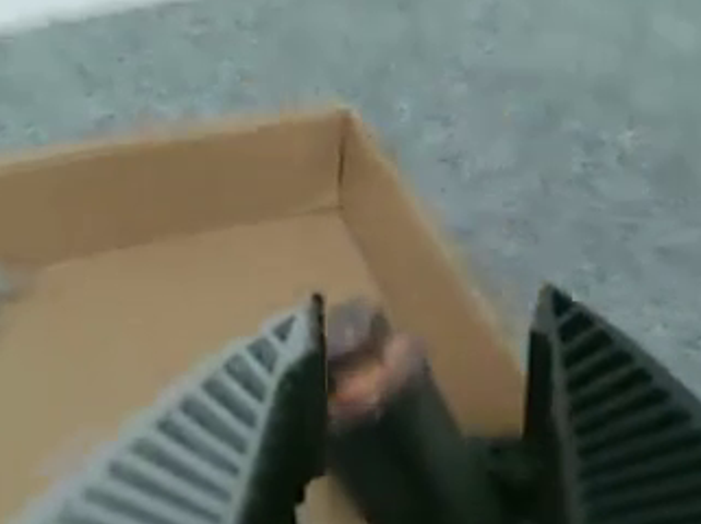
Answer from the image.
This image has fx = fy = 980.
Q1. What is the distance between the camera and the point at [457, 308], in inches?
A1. Roughly 11.1 in

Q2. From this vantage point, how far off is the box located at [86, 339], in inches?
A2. Roughly 12.3 in

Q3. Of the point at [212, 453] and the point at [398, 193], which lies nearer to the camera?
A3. The point at [212, 453]

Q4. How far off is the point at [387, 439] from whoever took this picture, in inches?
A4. Roughly 4.8 in

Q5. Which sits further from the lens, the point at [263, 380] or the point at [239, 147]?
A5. The point at [239, 147]

